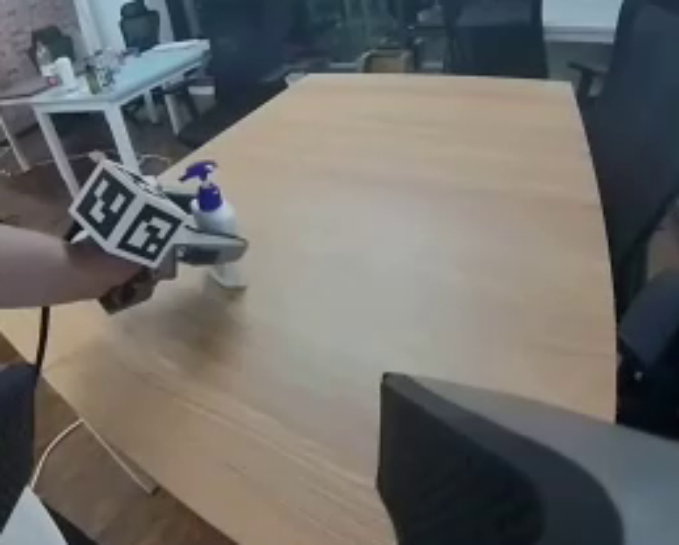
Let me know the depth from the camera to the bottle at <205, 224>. 39.1 cm.
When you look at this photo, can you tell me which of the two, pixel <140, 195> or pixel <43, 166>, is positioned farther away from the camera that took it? Pixel <43, 166>.
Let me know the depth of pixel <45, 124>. 131.5 cm.
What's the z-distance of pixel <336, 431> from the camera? 29.7 cm.
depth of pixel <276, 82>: 128.5 cm.
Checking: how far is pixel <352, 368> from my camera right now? 33.9 cm.
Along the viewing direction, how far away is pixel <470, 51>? 134.0 cm.
